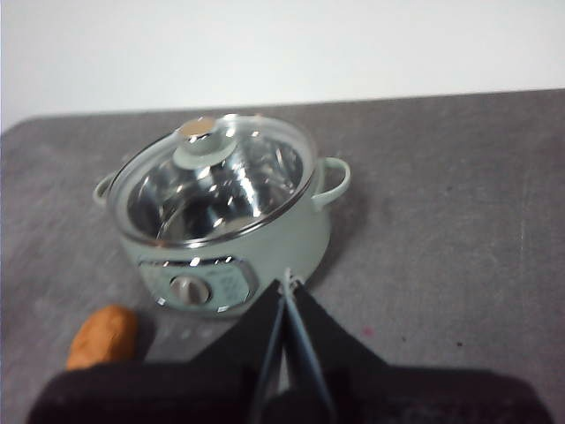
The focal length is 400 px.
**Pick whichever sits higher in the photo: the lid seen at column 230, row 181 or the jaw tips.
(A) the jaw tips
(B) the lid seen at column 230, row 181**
(B)

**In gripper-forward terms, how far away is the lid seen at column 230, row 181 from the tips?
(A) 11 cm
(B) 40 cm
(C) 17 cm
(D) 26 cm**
(B)

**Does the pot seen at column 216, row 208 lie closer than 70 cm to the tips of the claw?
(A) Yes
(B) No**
(A)

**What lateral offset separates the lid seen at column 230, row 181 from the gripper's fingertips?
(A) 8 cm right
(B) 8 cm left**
(B)

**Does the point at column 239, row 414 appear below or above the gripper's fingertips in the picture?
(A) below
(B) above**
(A)

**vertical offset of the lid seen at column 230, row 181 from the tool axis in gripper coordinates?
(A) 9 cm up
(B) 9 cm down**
(B)

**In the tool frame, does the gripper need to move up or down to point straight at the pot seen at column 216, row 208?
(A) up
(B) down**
(B)

